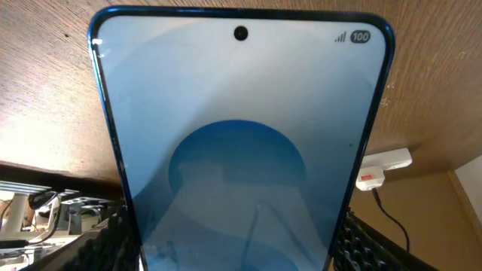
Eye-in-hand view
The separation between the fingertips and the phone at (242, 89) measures 2.2 inches.
